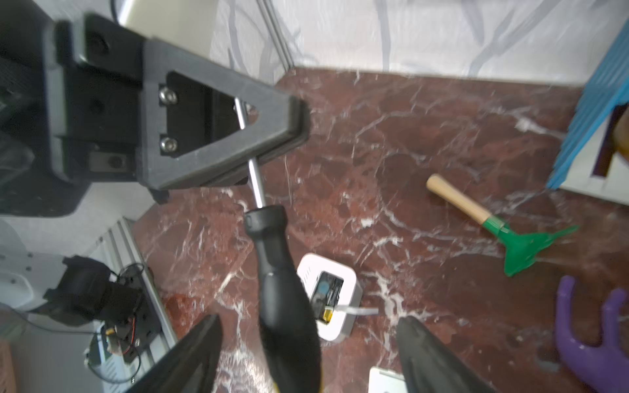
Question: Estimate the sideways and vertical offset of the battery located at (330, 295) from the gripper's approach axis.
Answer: right 2.9 centimetres, down 15.3 centimetres

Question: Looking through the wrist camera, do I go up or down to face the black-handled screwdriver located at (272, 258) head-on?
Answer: up

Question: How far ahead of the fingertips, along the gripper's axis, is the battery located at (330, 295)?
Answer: 14.7 centimetres

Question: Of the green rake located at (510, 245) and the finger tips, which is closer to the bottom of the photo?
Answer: the finger tips

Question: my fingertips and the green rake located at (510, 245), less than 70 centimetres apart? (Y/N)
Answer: Y

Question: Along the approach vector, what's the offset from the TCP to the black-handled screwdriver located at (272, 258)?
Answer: 1.1 centimetres

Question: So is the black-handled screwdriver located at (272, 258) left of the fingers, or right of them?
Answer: left

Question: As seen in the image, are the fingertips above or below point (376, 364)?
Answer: above

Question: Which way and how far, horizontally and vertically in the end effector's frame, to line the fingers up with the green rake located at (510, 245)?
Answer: right 25.1 centimetres, down 8.4 centimetres

